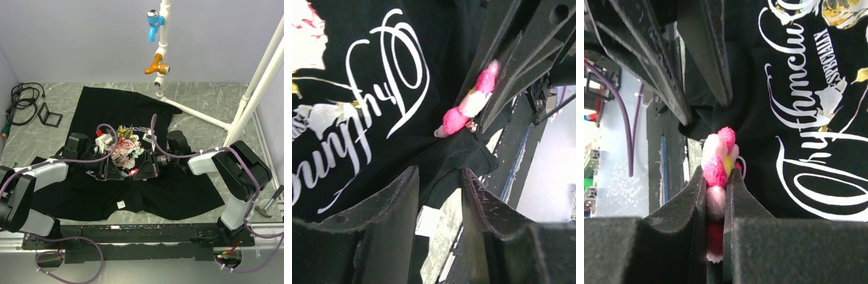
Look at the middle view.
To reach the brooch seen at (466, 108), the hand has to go right.
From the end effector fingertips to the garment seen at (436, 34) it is 142 millimeters.
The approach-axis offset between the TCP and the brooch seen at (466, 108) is 36 millimeters.
